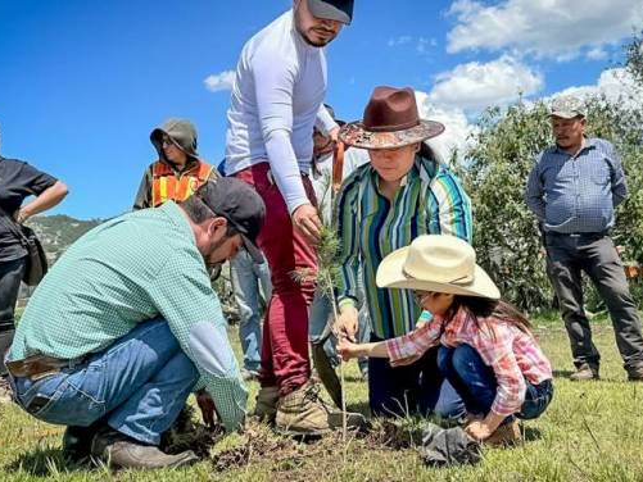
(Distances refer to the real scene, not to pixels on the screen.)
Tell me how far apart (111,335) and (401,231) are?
1.63 metres

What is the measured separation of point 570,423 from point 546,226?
3.35 m

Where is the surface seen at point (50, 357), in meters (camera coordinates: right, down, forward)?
(-1.06, 0.45, 2.92)

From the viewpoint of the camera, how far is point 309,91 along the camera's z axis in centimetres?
386

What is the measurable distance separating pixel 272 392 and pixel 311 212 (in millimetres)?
1043

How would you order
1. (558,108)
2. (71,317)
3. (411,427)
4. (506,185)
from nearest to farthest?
(71,317) → (411,427) → (558,108) → (506,185)

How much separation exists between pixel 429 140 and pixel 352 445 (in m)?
1.60

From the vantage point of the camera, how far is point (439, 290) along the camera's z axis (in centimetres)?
324

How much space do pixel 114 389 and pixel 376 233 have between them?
1.67 m

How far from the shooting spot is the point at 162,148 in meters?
6.33

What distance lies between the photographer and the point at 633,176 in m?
15.7

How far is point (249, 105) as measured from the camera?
3.85 m

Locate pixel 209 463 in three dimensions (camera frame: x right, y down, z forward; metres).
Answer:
(-0.46, 0.92, 3.10)

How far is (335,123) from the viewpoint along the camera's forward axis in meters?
4.66

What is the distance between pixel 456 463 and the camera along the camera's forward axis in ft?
9.65

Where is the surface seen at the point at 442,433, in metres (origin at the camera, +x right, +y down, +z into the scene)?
(0.48, 0.77, 2.98)

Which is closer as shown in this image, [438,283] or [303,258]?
[438,283]

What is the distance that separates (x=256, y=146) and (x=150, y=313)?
4.01 ft

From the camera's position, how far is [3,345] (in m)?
5.98

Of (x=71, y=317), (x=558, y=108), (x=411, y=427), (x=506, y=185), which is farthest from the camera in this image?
(x=506, y=185)

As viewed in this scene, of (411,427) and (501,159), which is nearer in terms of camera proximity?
(411,427)

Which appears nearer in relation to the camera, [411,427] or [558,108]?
[411,427]

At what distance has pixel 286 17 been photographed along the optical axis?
12.4ft
